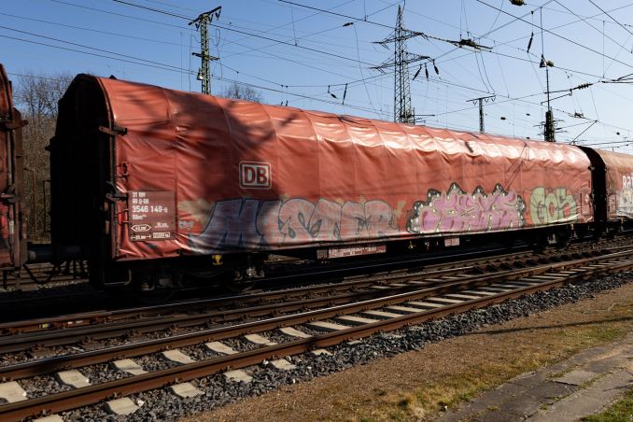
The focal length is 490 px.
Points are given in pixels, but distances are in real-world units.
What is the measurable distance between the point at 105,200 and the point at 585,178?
57.9 ft

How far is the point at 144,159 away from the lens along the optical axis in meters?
8.33

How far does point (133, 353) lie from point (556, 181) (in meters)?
15.8

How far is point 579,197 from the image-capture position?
18469 mm

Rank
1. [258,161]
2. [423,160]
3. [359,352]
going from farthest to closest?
1. [423,160]
2. [258,161]
3. [359,352]

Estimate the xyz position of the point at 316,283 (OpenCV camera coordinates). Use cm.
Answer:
(1, 181, 1230)

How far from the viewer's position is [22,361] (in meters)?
6.39

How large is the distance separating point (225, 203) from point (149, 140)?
178 cm

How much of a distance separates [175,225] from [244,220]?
53.7 inches

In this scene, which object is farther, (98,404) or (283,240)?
(283,240)

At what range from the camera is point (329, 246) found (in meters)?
10.8

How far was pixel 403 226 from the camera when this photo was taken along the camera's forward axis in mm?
12156

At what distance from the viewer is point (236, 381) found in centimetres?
563

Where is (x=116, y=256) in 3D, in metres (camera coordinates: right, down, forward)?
(-3.23, 0.73, 7.95)

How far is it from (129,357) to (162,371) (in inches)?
43.4

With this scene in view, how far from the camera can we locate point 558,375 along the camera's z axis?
521cm

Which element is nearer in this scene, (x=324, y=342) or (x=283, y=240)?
(x=324, y=342)

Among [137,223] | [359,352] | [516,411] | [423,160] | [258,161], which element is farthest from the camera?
[423,160]

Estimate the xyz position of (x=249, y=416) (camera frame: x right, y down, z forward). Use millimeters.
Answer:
(-625, 1928, 4617)

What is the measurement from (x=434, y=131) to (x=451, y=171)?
1224mm

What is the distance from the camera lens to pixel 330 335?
7023 millimetres

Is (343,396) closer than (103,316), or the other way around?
(343,396)

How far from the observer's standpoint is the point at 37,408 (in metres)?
4.65
